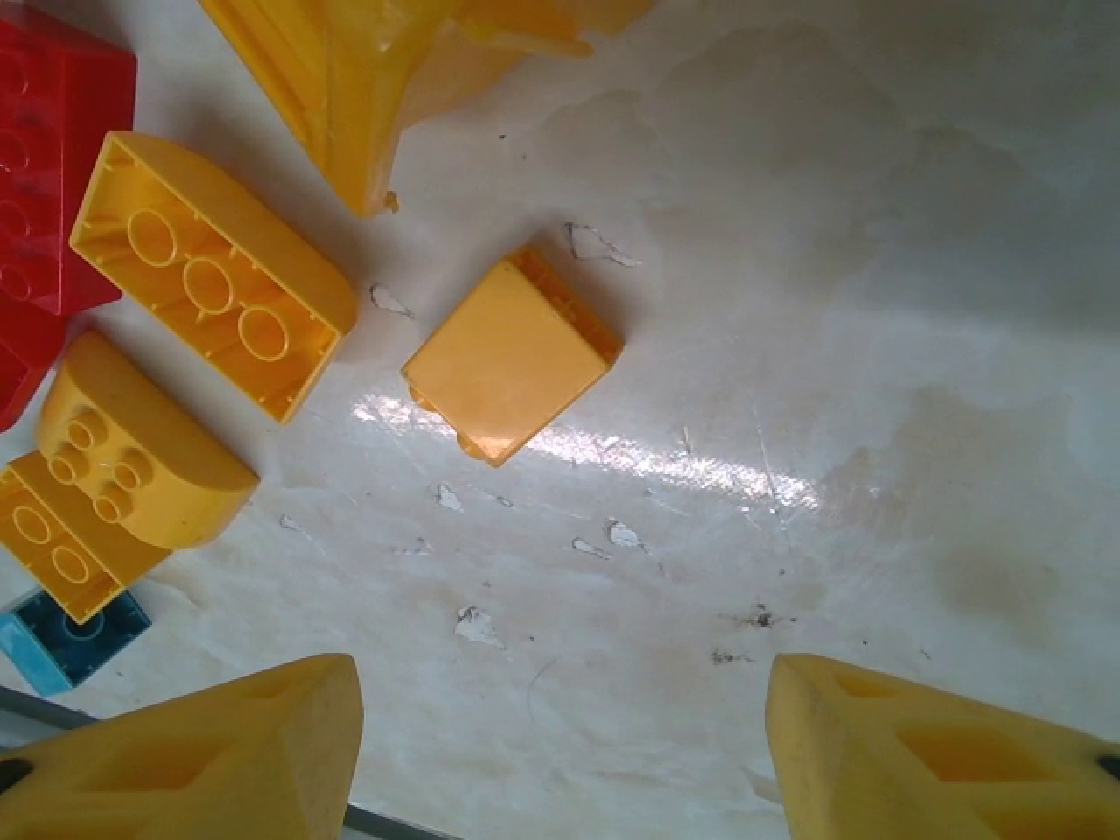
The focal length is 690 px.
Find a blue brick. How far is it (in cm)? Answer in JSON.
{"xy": [56, 651], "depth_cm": 21.8}
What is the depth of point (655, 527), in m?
0.17
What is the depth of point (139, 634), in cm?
23.9
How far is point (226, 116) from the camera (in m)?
0.16
